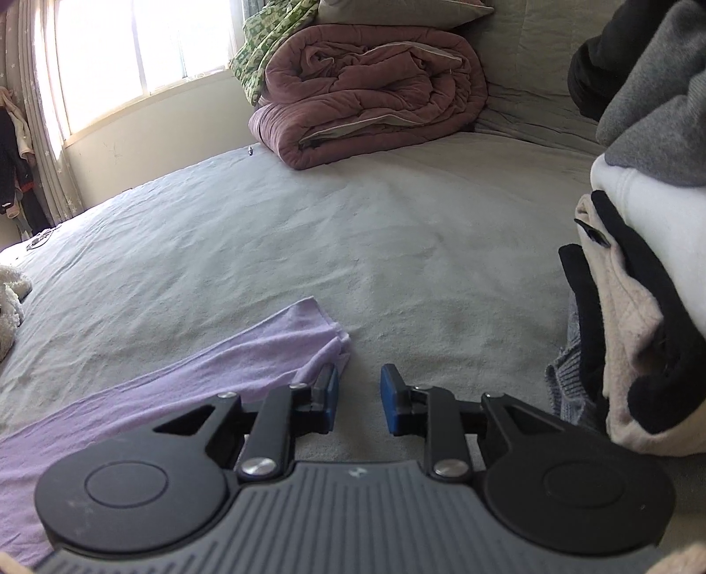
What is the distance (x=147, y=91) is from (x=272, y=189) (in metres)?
2.10

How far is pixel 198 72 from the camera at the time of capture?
1.72 meters

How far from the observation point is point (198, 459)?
5.1cm

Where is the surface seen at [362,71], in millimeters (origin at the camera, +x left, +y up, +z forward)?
(-16, 443, 550)

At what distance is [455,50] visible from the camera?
0.57 meters

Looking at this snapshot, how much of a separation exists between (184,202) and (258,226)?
0.33 m

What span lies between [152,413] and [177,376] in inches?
1.25

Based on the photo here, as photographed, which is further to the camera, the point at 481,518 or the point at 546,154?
the point at 546,154

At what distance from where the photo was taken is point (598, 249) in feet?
0.38

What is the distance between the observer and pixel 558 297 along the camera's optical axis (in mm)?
190

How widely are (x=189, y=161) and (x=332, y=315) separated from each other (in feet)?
7.15

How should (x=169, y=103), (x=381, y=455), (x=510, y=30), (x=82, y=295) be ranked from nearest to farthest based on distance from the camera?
1. (x=381, y=455)
2. (x=82, y=295)
3. (x=510, y=30)
4. (x=169, y=103)

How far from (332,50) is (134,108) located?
1923mm

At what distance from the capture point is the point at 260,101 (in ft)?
2.12

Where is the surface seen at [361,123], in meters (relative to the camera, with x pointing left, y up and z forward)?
(-0.012, 0.331, 0.580)

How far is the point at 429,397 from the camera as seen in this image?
8.9cm

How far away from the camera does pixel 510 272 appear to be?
0.22 m

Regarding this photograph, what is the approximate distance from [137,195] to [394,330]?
3.352 feet

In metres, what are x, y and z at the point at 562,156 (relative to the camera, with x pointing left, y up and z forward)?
(-0.335, 0.222, 0.419)

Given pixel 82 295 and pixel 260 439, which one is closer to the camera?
pixel 260 439

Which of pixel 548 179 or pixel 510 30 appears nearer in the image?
pixel 548 179

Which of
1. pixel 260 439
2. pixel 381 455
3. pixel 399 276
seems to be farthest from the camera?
pixel 399 276

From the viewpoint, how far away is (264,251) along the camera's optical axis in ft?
1.01
